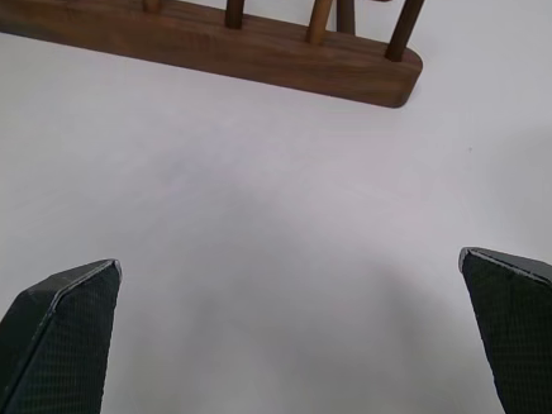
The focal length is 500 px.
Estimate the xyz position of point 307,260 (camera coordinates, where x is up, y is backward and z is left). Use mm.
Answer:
(-18, -167, -10)

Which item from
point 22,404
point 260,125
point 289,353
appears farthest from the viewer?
point 260,125

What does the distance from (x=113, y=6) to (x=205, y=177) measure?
9.2cm

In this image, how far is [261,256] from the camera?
166mm

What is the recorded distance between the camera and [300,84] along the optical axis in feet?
0.755

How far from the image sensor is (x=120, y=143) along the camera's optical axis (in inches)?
7.51

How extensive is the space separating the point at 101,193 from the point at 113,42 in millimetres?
84

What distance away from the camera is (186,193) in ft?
0.588

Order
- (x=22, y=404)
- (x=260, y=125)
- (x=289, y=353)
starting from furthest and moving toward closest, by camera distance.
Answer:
(x=260, y=125)
(x=289, y=353)
(x=22, y=404)

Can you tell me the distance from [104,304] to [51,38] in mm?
177

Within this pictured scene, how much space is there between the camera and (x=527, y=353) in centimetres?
8.0

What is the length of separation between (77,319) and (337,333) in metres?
0.092

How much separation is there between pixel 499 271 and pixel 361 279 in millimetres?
76

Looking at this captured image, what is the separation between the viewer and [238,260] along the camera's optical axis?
6.43 inches

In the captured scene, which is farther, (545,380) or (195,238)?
(195,238)

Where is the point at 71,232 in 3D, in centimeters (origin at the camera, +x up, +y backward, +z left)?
(-0.8, -16.0, 6.7)

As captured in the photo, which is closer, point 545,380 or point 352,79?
point 545,380

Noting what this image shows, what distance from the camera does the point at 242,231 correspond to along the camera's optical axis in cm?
17.2

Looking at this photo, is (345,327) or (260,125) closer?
(345,327)

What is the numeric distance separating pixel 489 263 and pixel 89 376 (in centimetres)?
7.4

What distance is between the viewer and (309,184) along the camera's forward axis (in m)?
0.192

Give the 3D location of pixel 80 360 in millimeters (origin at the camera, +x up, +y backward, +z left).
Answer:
(-24, -75, 31)

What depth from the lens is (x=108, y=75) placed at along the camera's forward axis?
0.217 meters
